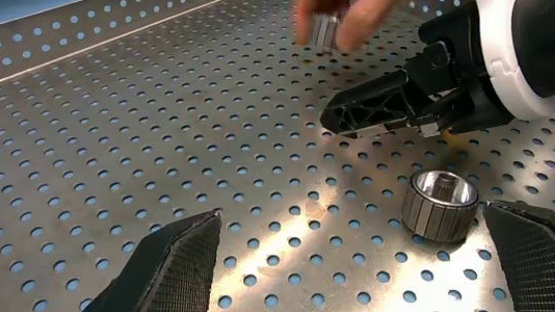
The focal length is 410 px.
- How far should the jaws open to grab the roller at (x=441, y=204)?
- ~4 cm
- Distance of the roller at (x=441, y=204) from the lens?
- ~20 cm
